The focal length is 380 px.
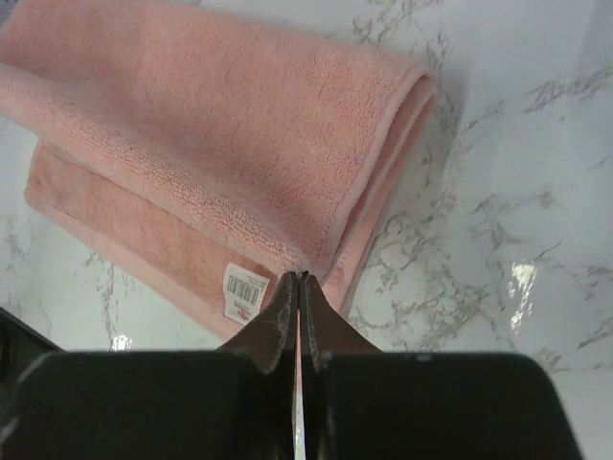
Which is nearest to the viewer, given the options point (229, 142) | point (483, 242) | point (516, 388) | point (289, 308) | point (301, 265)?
point (516, 388)

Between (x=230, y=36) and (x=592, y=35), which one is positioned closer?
(x=592, y=35)

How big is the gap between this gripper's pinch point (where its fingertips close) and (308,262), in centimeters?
1.1

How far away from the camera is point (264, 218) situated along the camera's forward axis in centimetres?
17.0

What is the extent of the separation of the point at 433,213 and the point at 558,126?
0.074 metres

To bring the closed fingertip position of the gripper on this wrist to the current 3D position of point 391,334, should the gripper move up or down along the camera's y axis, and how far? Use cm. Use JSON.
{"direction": "down", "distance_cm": 4.2}

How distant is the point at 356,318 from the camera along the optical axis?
236 millimetres

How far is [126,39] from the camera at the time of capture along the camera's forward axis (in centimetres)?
27.4

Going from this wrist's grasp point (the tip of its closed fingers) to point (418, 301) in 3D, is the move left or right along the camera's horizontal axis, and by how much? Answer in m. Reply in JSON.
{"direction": "right", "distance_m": 0.068}

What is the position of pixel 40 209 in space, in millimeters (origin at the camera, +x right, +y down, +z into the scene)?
(-258, -21, 363)

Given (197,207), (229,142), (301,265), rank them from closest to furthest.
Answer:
(301,265) → (197,207) → (229,142)

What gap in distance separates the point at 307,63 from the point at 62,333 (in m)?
0.354

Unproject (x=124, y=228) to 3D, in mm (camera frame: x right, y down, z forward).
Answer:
(-150, -2, 311)

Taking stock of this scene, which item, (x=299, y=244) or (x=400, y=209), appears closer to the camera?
(x=299, y=244)

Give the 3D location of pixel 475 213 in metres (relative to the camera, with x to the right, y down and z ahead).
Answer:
(0.094, -0.010, 0.204)

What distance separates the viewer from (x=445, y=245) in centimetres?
21.1

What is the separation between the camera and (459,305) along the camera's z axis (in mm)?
209

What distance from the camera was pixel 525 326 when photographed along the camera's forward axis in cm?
19.5

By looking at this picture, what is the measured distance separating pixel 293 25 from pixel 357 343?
23.6cm

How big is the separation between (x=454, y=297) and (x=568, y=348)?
58mm

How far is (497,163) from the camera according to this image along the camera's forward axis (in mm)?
199

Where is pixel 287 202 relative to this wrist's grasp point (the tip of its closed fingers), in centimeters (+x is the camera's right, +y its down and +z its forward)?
(-0.7, -3.6, 4.9)

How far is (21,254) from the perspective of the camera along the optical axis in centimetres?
40.3

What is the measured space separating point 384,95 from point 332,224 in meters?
0.068

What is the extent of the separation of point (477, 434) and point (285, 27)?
0.274 meters

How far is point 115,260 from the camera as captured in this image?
32.2 centimetres

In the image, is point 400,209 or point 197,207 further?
point 400,209
